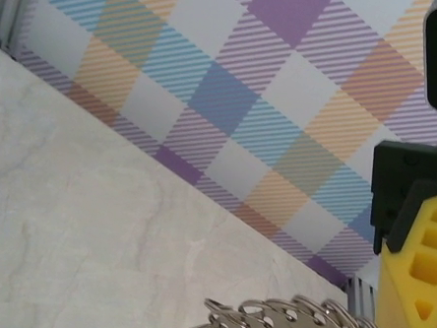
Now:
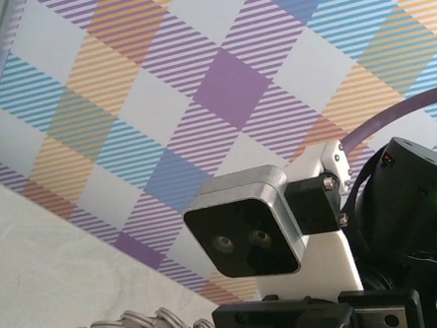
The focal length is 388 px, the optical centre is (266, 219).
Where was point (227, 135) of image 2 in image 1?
[279, 52]
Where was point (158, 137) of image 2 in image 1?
[207, 48]
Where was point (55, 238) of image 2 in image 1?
[100, 144]
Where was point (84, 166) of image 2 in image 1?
[129, 73]
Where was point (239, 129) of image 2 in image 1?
[293, 47]
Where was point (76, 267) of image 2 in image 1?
[120, 174]
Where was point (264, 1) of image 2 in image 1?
out of view
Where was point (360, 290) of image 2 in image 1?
moved
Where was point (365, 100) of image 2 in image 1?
hidden
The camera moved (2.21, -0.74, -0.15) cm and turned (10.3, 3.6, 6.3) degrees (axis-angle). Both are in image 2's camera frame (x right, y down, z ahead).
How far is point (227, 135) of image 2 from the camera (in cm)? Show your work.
In image 1: (279, 52)
Lens distortion: small
Corrected for the turn = (279, 52) rotated by (-10.3, -3.6, -6.3) degrees = (241, 130)
Shift in x = 241 - 227 = 14 px
Pixels from centre = 241 - 266 = -25 px
Depth = (focal length * move right - pixels from centre * move ahead) / shift = (388 * 2.21 - (-25) * (-0.15)) / 14 = (857.48 - 3.75) / 14 = 853.73 / 14 = 61.0 cm
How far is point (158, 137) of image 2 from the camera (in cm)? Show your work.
In image 1: (207, 48)
Lens distortion: small
Corrected for the turn = (207, 48) rotated by (-10.3, -3.6, -6.3) degrees = (172, 133)
Shift in x = 172 - 158 = 14 px
Pixels from centre = 172 - 266 = -94 px
Depth = (focal length * move right - pixels from centre * move ahead) / shift = (388 * 2.21 - (-94) * (-0.15)) / 14 = (857.48 - 14.1) / 14 = 843.38 / 14 = 60.2 cm
